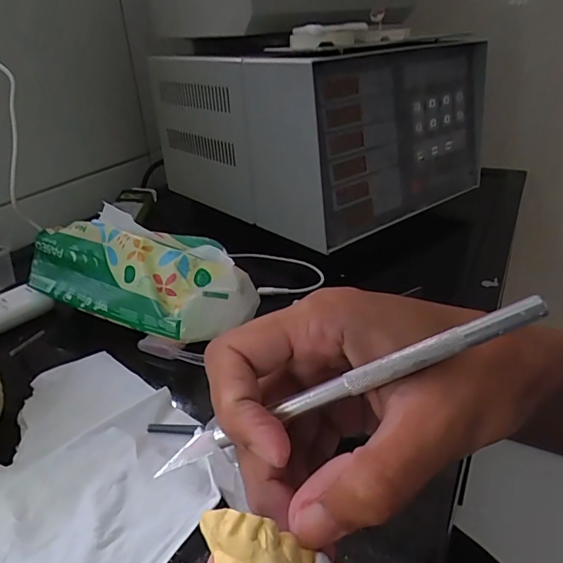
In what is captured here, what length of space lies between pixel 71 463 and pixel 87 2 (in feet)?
2.49

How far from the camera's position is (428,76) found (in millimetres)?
576

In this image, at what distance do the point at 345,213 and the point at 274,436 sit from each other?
419 millimetres

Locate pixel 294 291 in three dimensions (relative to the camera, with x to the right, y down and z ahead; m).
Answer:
(0.013, 0.011, 0.495)

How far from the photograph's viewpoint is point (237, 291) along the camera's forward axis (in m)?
0.39

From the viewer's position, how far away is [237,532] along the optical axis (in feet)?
0.42

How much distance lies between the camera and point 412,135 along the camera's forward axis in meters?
0.57

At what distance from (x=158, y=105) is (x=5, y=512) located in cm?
59.0

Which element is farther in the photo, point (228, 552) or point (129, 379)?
point (129, 379)

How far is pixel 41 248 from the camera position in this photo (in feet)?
1.41

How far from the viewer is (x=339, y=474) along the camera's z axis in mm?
136

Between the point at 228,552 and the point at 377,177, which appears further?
the point at 377,177

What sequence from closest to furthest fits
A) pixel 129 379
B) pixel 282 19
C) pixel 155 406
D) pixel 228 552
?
pixel 228 552, pixel 155 406, pixel 129 379, pixel 282 19

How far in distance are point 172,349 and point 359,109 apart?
1.067 ft

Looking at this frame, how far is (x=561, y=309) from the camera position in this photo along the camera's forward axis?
41.58 inches

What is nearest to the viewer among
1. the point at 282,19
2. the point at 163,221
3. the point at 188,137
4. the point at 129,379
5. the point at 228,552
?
the point at 228,552

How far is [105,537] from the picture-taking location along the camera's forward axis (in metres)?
0.24

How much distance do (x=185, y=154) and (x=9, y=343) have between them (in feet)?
1.19

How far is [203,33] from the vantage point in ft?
1.92

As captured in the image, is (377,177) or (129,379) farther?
(377,177)

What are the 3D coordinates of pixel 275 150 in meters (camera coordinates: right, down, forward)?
(-0.007, -0.150, 0.532)

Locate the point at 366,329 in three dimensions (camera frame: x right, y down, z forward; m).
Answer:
(0.029, 0.017, 0.160)

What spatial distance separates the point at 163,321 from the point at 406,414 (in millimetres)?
247
